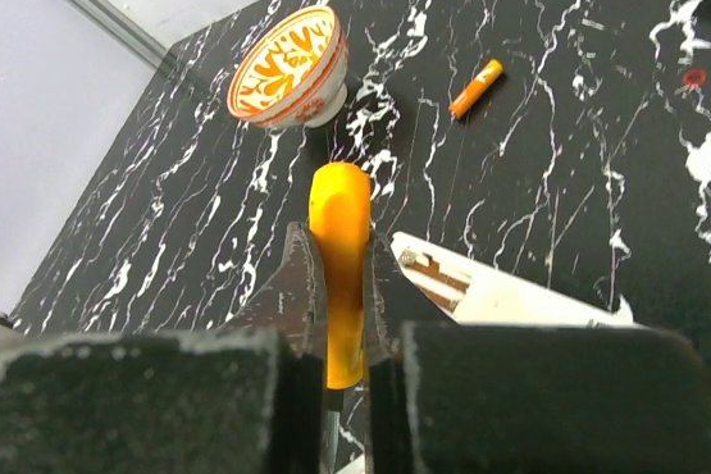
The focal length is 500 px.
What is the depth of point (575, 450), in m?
0.032
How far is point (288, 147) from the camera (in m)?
0.434
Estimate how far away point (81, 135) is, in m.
0.735
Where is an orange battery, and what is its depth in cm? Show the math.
Location: (495, 69)
Edge pixels: (453, 113), (500, 62)
Size in pixels = sqrt((500 - 453)**2 + (113 - 62)**2) = 69 px
Real size ~ 4.4 cm
Distance = focal length * real size / size in pixels = 500 * 4.4 / 69 = 31.9 cm
